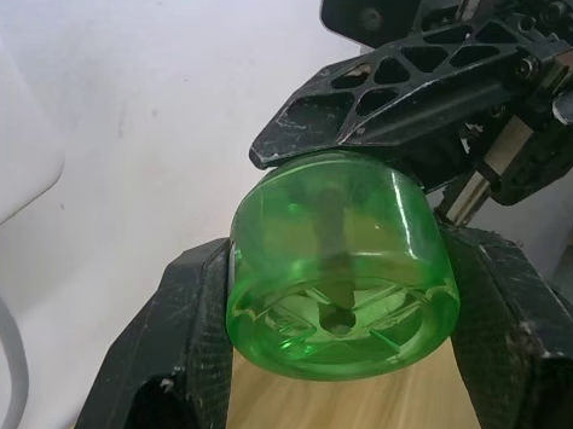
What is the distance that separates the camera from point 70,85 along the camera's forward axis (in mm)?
296

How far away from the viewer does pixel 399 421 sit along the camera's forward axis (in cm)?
34.2

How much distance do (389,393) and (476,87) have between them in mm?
301

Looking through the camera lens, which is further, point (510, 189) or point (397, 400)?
point (397, 400)

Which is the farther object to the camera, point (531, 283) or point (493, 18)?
point (493, 18)

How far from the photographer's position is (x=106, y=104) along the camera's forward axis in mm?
330

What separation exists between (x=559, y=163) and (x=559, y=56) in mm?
28

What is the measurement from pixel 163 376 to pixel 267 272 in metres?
0.03

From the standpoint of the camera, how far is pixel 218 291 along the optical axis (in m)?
0.08

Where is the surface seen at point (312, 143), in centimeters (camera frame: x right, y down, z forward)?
(0.5, -1.4, 9.5)

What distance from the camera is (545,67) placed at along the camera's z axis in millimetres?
116

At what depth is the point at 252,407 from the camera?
13.19 inches

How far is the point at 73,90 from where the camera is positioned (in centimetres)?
29.9

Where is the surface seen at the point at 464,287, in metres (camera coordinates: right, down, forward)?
(0.031, 0.013, 0.083)

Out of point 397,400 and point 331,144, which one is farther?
point 397,400

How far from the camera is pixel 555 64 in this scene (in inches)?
4.59

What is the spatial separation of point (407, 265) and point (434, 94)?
0.152 ft

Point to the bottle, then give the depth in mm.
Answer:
(334, 280), 78 mm
